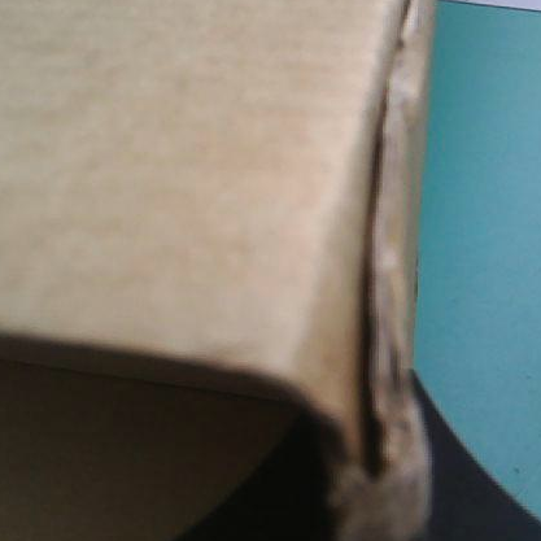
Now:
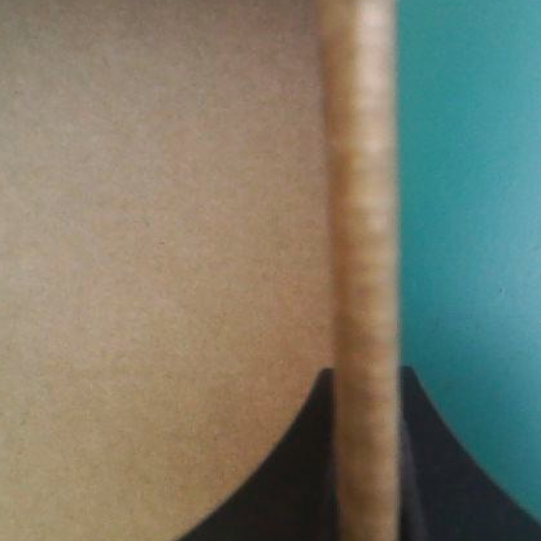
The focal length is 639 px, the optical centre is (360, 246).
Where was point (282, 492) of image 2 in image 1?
on the gripper
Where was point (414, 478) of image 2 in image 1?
on the gripper
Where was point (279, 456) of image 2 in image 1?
on the gripper
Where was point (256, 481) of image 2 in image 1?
on the gripper
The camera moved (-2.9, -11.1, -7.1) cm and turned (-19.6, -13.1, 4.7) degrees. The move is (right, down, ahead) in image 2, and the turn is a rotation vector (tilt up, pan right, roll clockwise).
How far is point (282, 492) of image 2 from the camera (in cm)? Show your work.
Same point in image 1: it moves with the camera, so can't triangulate
Estimated depth ≈ 7.8 cm
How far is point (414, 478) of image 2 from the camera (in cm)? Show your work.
Same point in image 1: it moves with the camera, so can't triangulate
Estimated depth ≈ 8.3 cm
